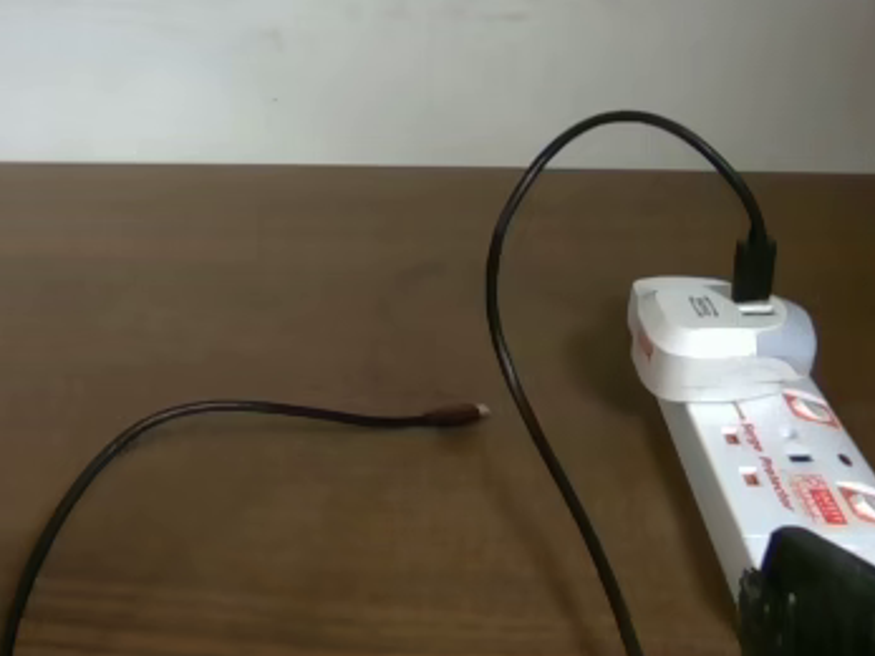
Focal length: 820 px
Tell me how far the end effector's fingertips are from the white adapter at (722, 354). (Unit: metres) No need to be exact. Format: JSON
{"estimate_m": 0.28}
